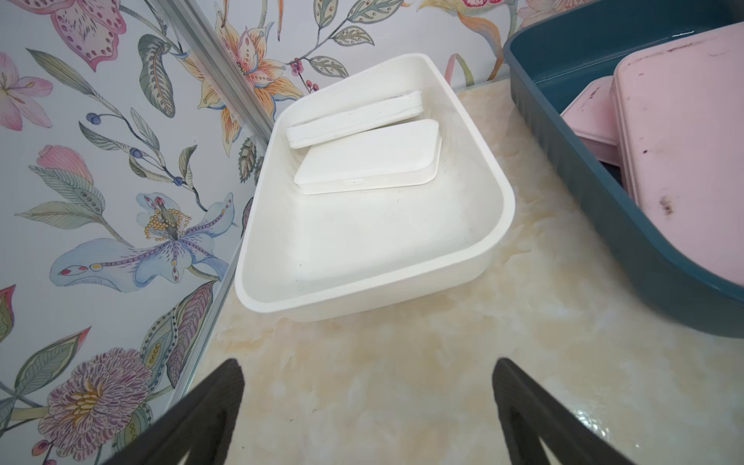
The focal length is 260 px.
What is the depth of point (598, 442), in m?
0.06
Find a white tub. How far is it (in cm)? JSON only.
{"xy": [362, 249], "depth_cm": 29.4}
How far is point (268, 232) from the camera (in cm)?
29.7
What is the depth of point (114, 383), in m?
0.29
